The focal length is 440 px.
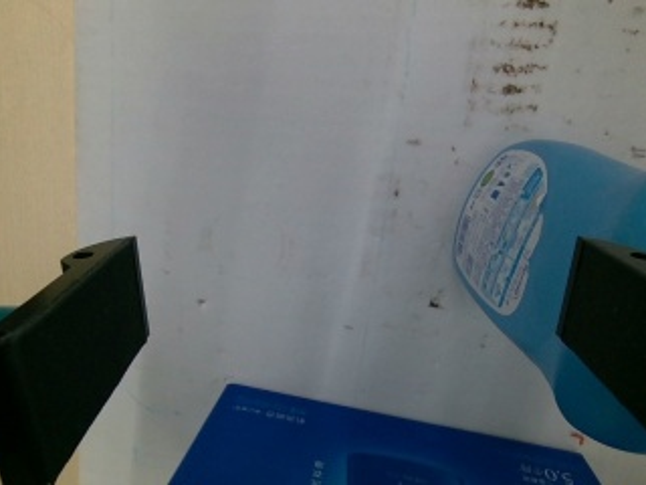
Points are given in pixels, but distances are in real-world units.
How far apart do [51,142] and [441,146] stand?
0.255 meters

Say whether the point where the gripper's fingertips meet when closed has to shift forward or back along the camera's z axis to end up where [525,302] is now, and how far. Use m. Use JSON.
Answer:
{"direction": "forward", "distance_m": 0.044}

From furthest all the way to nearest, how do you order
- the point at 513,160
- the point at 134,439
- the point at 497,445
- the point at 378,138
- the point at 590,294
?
the point at 134,439, the point at 497,445, the point at 378,138, the point at 513,160, the point at 590,294

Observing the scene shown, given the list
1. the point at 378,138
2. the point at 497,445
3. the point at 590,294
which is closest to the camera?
the point at 590,294

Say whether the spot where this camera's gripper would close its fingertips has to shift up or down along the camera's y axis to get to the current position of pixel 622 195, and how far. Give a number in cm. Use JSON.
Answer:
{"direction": "up", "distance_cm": 2.0}

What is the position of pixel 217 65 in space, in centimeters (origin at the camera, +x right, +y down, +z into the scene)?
(-6.5, -10.8, 26.3)

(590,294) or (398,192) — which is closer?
(590,294)

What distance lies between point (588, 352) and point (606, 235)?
0.046 metres

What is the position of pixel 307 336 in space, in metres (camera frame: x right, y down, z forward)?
(-0.011, 0.064, 0.297)

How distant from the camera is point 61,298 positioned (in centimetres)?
6.9

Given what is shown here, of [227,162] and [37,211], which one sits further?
[37,211]

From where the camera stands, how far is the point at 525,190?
190 mm

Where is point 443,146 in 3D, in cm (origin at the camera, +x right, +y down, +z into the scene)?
(7.1, -5.7, 26.2)

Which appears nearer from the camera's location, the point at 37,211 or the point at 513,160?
the point at 513,160

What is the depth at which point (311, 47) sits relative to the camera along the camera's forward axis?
25.6 cm

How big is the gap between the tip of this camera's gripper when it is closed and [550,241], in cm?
8.2

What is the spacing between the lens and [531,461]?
280 mm

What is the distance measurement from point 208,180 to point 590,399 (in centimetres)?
23.4

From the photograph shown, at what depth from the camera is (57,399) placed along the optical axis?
0.066 meters

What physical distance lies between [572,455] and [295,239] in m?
0.233

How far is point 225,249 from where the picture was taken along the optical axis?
28.9 centimetres

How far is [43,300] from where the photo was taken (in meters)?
0.068

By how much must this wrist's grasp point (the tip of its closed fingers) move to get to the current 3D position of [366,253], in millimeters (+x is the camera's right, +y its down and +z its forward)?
(20, 1, 168)

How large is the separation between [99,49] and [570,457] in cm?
40.1

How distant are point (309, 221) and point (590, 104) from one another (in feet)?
0.574

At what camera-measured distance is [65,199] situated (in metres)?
0.296

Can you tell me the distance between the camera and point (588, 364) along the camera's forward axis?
0.091 m
